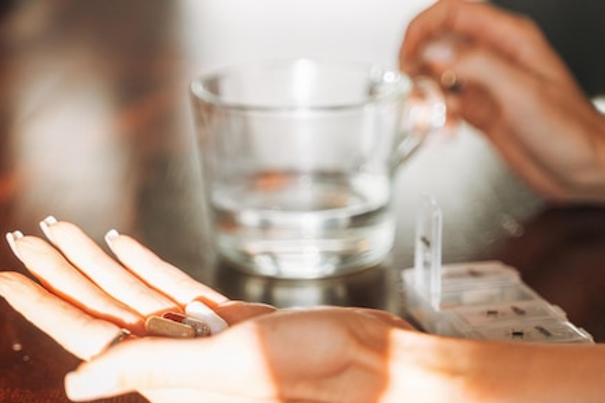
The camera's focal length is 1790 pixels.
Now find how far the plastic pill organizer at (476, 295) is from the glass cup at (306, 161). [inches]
approximately 4.9 inches
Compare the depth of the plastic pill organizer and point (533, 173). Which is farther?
point (533, 173)
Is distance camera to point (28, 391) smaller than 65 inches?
yes
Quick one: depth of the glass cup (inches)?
approximately 33.1 inches
